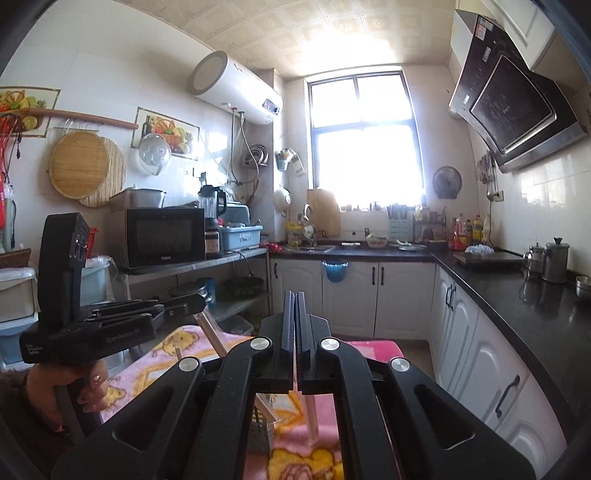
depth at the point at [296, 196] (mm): 2252
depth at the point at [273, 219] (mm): 2057
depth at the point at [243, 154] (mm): 1961
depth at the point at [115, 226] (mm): 818
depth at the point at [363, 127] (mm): 2036
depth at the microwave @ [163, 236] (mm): 889
